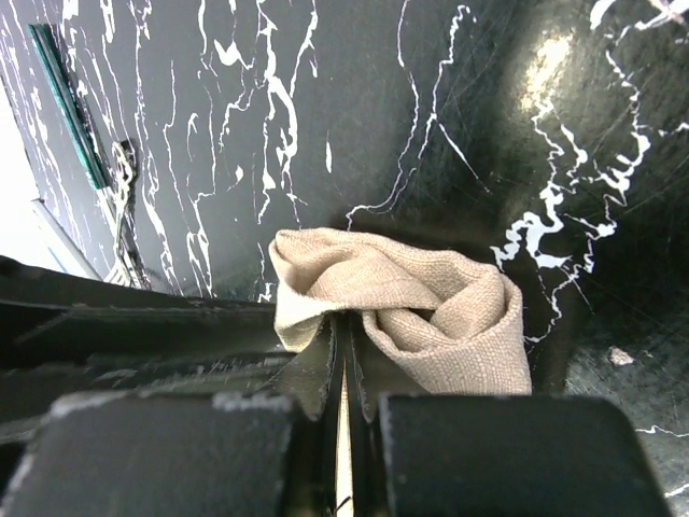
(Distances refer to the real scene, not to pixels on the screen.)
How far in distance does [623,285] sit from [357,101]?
0.086m

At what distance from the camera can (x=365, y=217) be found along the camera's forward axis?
0.466 ft

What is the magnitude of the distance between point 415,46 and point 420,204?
0.042 metres

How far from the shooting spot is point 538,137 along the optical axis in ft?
0.311

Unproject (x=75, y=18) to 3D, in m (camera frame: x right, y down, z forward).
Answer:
(-0.162, -0.145, 0.247)

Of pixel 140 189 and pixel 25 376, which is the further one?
pixel 140 189

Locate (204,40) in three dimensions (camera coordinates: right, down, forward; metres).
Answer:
(-0.058, -0.090, 0.168)

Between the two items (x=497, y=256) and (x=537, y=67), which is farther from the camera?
(x=497, y=256)

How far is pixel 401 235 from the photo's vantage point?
0.440ft

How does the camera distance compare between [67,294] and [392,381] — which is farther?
[67,294]

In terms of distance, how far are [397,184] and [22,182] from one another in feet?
2.073

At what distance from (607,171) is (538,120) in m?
0.018

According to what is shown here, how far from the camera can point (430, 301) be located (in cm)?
11.5

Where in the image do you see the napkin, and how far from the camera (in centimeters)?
(431, 296), 11.7 centimeters

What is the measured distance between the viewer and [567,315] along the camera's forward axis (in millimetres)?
105

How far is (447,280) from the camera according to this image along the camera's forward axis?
11.7 cm

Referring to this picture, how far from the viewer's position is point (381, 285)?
11.7 centimetres

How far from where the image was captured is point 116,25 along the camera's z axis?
214mm
